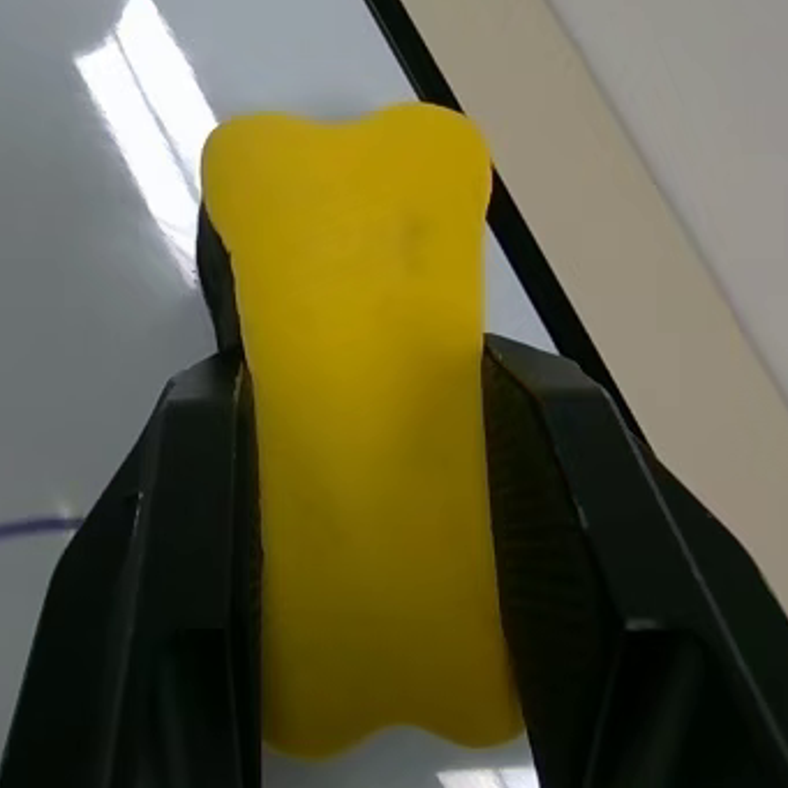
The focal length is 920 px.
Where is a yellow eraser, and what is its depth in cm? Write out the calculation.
Pixel: (363, 433)
Opposite edges: (342, 120), (385, 729)
Size in the image = sqrt((385 - 342)**2 + (729 - 120)**2) = 611 px
True size ~ 6.1 cm
Depth = focal length * true size / size in the image = 920 * 6.1 / 611 = 9.2 cm
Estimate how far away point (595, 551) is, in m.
0.064
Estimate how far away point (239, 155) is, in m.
0.098
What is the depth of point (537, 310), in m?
0.120
